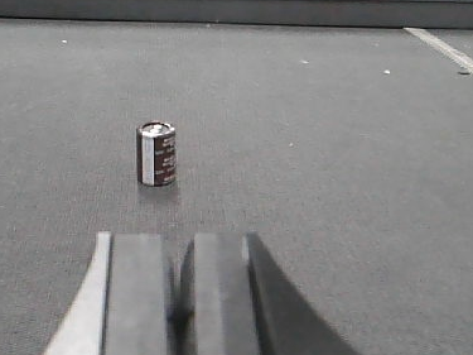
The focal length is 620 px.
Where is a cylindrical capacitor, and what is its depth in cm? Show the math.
Location: (157, 135)
Edges: (156, 121), (156, 186)
Size in the image = 186 - 121 = 65 px
True size ≈ 4.8 cm
Depth = focal length · true size / size in the image = 620 · 4.8 / 65 = 45.8 cm
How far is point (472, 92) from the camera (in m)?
0.672
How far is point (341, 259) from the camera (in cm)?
38.9
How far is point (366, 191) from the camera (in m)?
0.469
